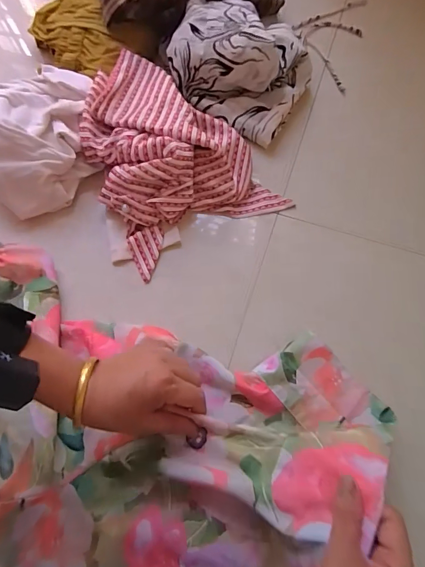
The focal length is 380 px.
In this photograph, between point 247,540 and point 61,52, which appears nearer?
point 247,540

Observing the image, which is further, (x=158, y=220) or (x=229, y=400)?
(x=158, y=220)

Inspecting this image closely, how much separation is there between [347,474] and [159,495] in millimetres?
173

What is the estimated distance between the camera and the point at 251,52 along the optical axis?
451mm

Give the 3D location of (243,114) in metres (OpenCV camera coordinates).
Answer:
(0.040, -0.220, 0.489)

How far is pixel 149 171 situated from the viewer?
1.372 feet

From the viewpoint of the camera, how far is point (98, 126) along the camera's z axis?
456 mm

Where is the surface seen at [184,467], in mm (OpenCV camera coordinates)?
(-25, 163, 335)

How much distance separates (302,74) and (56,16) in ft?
1.177

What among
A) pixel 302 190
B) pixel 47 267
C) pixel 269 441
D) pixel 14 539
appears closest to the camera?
pixel 269 441

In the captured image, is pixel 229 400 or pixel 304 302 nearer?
pixel 229 400

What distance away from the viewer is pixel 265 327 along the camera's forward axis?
42.2 centimetres

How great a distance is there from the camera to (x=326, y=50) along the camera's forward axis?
0.549 metres

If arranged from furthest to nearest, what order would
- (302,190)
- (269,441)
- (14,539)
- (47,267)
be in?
(302,190), (47,267), (14,539), (269,441)

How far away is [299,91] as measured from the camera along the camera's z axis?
49.4 centimetres

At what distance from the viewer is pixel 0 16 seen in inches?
66.51

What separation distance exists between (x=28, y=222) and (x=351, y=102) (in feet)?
1.569

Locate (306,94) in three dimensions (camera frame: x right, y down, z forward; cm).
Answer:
(12.8, -25.8, 51.6)

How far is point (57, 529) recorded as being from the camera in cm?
35.6

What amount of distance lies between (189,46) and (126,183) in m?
0.196

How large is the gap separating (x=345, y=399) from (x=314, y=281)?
140 mm

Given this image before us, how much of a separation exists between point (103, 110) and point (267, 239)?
245 millimetres

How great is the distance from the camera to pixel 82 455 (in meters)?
0.373
